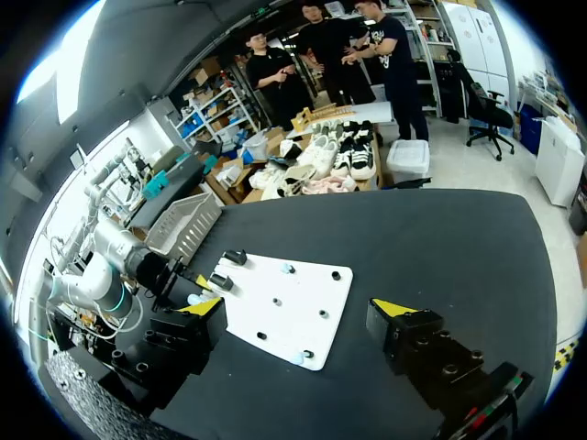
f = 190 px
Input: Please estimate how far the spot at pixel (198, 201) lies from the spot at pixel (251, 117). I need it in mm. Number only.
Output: 3149
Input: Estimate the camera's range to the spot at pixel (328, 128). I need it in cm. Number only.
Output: 113.5
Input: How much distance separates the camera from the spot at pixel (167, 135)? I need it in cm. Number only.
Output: 364.0
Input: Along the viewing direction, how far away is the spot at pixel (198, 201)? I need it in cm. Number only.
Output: 62.6
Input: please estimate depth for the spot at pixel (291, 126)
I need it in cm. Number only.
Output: 179.4
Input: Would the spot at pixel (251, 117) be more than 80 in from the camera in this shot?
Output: yes
